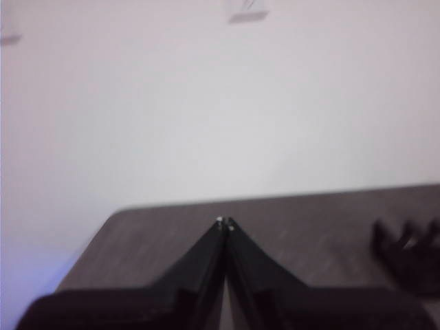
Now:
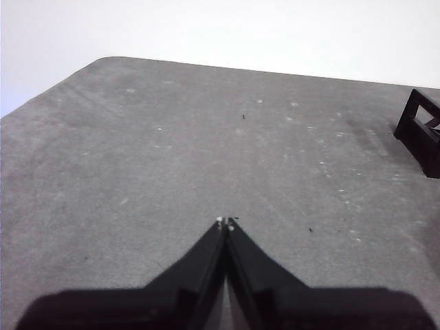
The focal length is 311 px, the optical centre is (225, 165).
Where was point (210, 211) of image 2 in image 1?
out of view
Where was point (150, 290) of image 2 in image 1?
on the gripper
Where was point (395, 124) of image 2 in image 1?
[372, 246]
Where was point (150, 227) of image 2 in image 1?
out of view
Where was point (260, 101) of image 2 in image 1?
hidden
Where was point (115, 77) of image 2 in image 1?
[128, 234]
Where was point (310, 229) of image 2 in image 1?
out of view
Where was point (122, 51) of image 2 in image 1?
[132, 202]
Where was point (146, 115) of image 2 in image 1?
hidden
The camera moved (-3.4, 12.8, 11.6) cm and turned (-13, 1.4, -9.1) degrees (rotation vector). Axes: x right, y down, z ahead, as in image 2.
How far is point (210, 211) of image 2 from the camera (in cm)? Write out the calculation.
Match in image 1: out of view, so can't triangulate
Depth ~ 31.1 cm
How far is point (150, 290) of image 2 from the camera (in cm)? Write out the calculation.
Match in image 1: it moves with the camera, so can't triangulate
Depth ~ 5.8 cm
